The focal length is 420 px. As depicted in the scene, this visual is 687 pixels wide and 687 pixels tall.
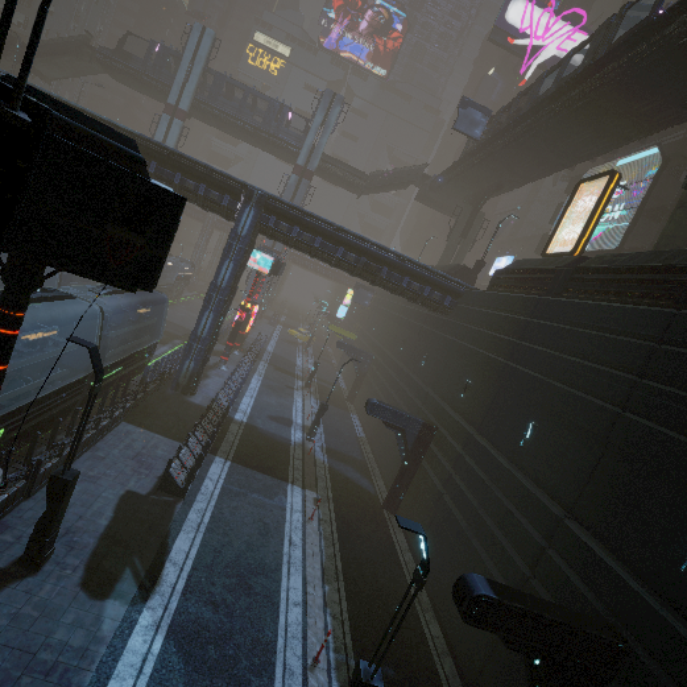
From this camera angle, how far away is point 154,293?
23.9 metres

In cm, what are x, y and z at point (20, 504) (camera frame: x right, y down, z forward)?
(-907, 450, 1143)

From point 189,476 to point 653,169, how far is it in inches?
1375

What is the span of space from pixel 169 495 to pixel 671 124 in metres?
28.9

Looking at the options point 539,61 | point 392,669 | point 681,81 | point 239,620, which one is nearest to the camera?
point 239,620

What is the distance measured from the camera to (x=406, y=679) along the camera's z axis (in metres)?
11.6

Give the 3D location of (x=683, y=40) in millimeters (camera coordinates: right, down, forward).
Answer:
(13260, -11864, 17180)

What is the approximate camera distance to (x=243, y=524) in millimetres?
14977

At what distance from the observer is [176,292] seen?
49757mm

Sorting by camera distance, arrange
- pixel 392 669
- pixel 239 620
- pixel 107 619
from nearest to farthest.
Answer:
1. pixel 107 619
2. pixel 239 620
3. pixel 392 669

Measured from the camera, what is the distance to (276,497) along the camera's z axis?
17643 millimetres

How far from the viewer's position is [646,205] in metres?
31.0

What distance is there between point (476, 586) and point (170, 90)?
4955 centimetres

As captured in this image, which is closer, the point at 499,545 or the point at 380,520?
the point at 499,545

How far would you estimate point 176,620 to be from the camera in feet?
33.5

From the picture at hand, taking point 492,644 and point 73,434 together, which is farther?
point 73,434

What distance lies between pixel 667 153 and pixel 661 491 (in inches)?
1175

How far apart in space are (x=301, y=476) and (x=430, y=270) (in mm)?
13517

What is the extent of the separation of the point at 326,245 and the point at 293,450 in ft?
37.3

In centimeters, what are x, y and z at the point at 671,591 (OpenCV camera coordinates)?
(642, 486, 850)

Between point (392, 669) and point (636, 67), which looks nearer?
point (392, 669)

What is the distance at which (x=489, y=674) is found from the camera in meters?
11.8

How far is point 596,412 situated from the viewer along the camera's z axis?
11.8m
